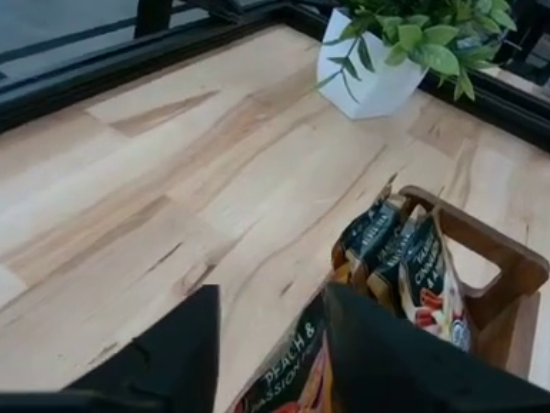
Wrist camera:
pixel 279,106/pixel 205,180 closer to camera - pixel 205,180
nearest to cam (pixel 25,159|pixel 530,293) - pixel 530,293
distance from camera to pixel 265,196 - 28.4 centimeters
